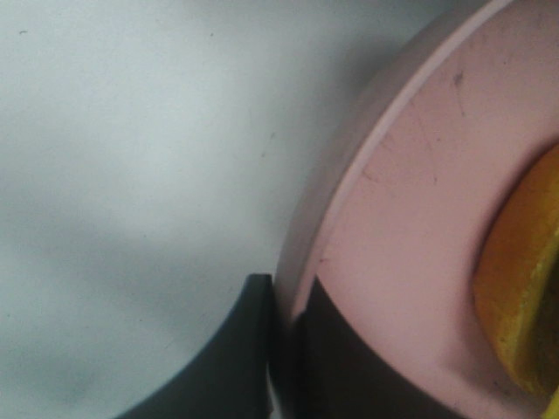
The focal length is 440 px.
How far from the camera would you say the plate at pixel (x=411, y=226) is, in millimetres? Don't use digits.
One hundred sixteen millimetres

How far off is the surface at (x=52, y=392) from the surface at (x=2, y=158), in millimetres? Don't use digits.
One hundred nine millimetres

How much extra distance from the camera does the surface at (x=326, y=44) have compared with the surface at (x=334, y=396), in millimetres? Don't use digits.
One hundred forty-one millimetres

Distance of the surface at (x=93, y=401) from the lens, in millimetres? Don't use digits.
Two hundred nine millimetres

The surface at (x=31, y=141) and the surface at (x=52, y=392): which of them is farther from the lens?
The surface at (x=52, y=392)

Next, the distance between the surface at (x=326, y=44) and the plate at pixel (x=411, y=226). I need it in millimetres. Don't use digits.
One hundred nineteen millimetres

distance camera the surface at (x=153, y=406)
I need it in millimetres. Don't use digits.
Sixty-two millimetres

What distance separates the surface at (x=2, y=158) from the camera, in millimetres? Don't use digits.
One hundred sixty-four millimetres

